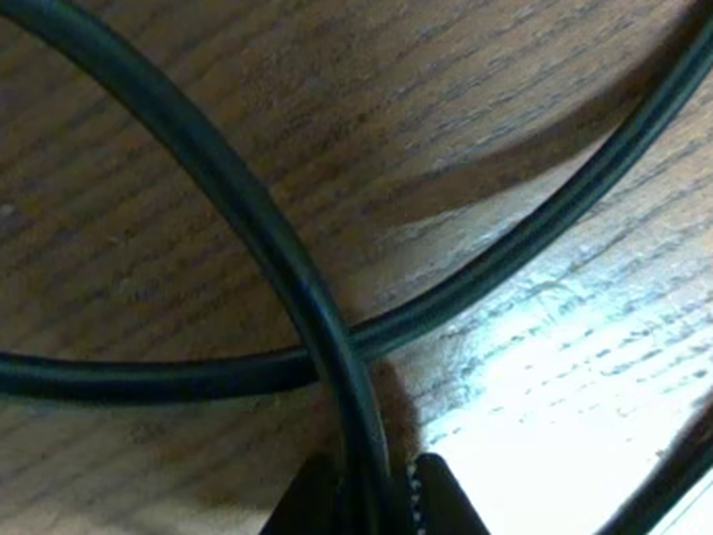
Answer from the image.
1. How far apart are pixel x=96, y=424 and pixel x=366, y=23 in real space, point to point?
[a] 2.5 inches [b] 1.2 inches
[a]
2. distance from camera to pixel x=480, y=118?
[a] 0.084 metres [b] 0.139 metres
[a]
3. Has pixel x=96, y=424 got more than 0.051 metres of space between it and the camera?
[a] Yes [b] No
[a]
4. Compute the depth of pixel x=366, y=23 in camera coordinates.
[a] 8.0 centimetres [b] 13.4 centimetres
[a]
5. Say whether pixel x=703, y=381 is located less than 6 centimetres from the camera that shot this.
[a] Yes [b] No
[b]
